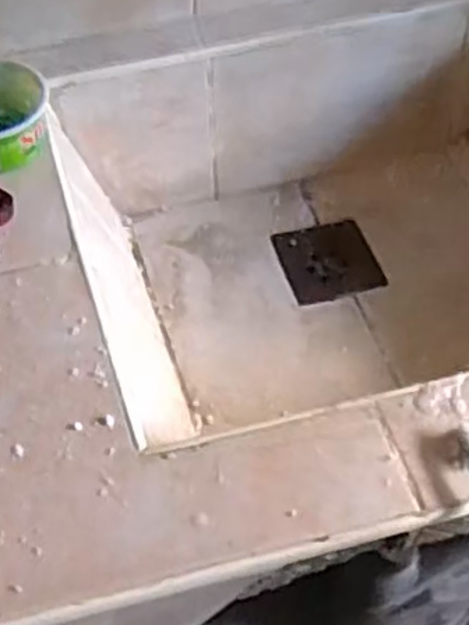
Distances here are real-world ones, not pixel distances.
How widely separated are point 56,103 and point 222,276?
0.265 m

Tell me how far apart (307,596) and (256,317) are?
544 millimetres

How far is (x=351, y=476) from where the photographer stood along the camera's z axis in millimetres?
584

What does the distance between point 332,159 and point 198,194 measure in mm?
180

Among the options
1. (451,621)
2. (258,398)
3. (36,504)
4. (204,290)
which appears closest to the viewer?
(36,504)

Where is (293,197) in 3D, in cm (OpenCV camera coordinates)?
(7.2, -14.2, 104.0)

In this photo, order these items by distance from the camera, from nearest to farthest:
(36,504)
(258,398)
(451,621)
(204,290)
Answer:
1. (36,504)
2. (258,398)
3. (204,290)
4. (451,621)

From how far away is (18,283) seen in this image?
69.6 cm

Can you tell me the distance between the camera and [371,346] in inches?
35.27

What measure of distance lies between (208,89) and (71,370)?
442mm

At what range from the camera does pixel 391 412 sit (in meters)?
0.622

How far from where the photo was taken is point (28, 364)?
0.642m

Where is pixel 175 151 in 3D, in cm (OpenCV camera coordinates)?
(-7.2, -19.0, 98.1)

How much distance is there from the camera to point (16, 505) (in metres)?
0.562

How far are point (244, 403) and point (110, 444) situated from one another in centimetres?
26.2

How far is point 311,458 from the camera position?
1.935 ft

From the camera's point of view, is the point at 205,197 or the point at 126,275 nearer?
the point at 126,275

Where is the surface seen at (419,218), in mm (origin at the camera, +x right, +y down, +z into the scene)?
(221, -112, 1017)

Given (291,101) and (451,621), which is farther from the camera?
(451,621)

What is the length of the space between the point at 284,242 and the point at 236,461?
0.439 meters

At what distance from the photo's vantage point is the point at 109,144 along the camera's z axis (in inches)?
37.27

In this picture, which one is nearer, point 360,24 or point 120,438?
point 120,438

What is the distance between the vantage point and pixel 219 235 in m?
0.985
